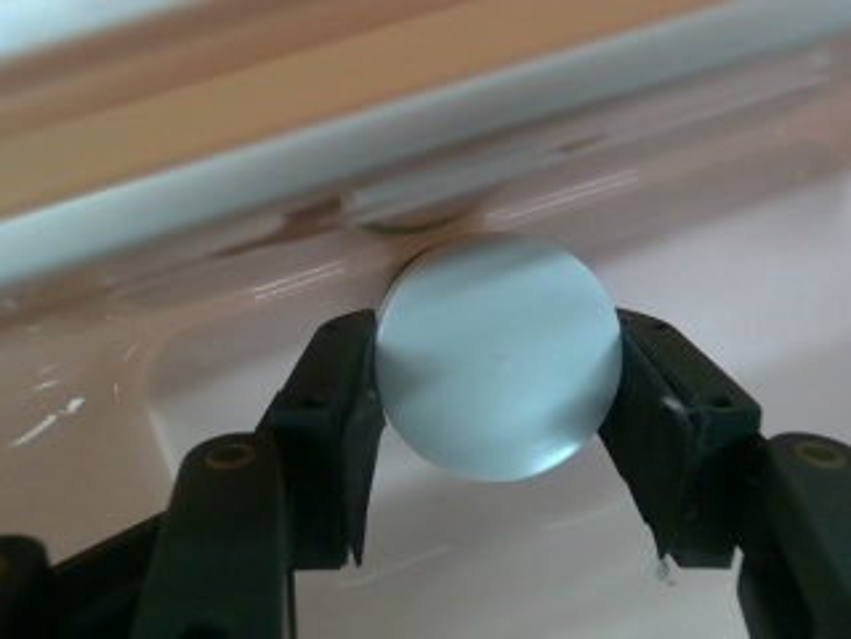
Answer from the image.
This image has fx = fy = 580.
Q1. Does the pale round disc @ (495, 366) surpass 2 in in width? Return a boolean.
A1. False

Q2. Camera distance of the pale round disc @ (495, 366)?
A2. Around 9.1 cm.

